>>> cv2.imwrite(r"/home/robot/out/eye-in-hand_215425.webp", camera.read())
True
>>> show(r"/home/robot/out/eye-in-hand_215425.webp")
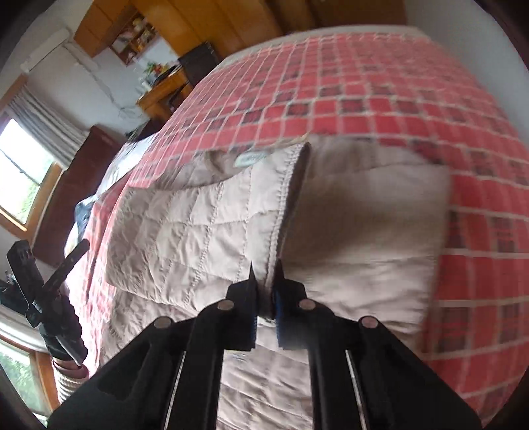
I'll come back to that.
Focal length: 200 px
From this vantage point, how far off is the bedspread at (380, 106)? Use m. 0.255m
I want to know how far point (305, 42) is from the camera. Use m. 0.532m
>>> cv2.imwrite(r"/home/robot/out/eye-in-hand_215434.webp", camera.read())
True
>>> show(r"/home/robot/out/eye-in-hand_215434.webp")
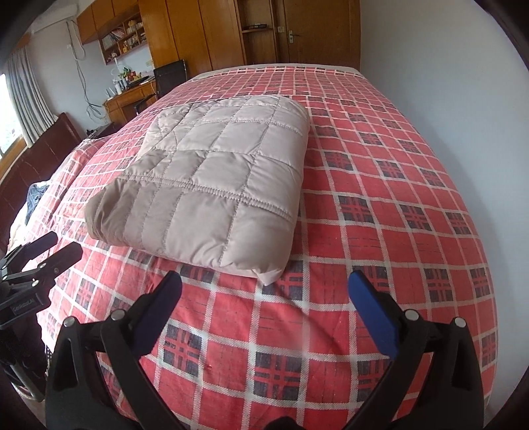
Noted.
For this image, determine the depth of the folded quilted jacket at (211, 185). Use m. 0.169m
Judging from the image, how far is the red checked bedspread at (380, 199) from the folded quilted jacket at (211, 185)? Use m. 0.208m
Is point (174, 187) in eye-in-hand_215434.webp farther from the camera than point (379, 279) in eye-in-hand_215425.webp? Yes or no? Yes
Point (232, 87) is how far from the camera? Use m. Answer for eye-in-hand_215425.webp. 0.515m
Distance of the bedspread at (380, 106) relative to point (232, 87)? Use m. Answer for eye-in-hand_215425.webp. 0.437m
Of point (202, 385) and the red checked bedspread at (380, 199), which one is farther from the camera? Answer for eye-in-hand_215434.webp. The red checked bedspread at (380, 199)
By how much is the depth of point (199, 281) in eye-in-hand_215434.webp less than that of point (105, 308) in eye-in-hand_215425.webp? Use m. 0.144m
